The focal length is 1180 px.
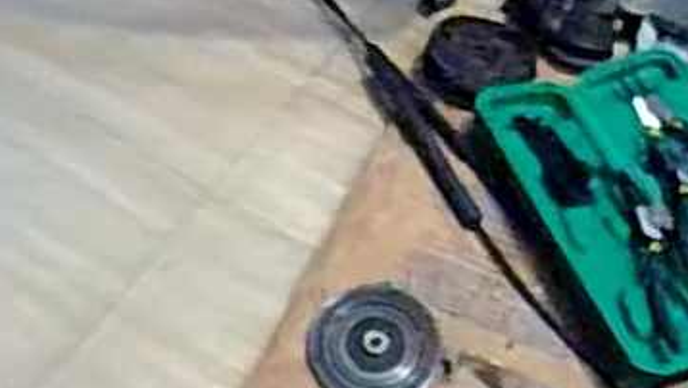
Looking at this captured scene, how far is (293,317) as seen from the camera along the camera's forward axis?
0.98m

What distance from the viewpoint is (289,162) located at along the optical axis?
106.4cm

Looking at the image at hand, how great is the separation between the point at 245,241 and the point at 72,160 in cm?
19.7

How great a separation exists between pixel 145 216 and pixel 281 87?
18.8 cm

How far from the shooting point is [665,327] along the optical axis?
94.4cm

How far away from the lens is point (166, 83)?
1137 millimetres

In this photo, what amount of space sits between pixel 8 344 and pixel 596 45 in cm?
59.9

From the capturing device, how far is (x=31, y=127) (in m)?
1.12

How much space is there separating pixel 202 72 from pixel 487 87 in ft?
0.90

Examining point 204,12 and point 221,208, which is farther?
point 204,12

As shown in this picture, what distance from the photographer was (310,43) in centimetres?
116.1

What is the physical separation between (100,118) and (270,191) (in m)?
0.20

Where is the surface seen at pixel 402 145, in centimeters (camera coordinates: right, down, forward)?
(5.2, -4.4, 107.2)

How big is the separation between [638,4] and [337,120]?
29.8 centimetres

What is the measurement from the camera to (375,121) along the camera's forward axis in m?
1.09

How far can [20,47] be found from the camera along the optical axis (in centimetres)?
117.3

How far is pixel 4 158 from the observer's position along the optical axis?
1.10 m

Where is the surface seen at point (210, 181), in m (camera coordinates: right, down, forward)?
(-0.120, -0.011, 1.056)

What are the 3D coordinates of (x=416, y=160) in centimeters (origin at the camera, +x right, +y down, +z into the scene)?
(6.4, -3.0, 106.4)

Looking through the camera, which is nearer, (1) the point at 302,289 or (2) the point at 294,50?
(1) the point at 302,289
